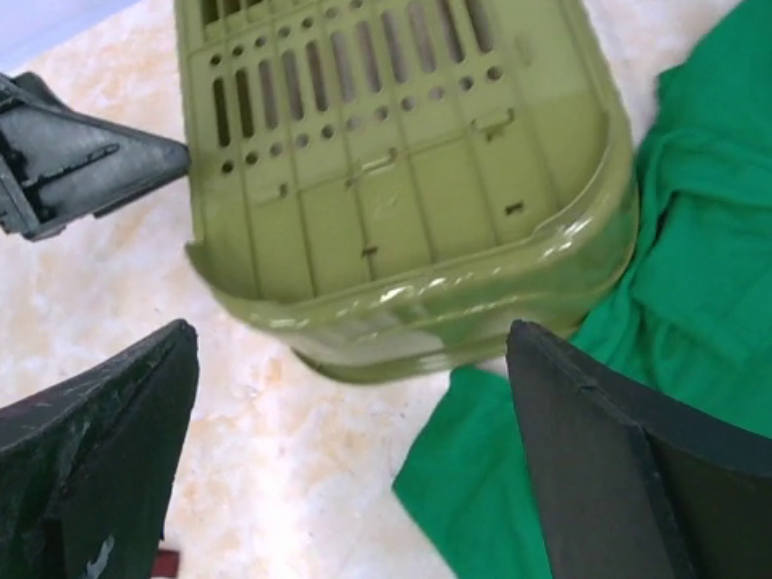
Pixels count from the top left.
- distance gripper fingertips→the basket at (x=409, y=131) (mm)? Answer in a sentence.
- The gap between the jaw tips and the basket at (x=409, y=131) is about 191 millimeters.
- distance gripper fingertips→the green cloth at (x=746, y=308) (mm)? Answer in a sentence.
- The gap between the jaw tips and the green cloth at (x=746, y=308) is about 316 millimeters.
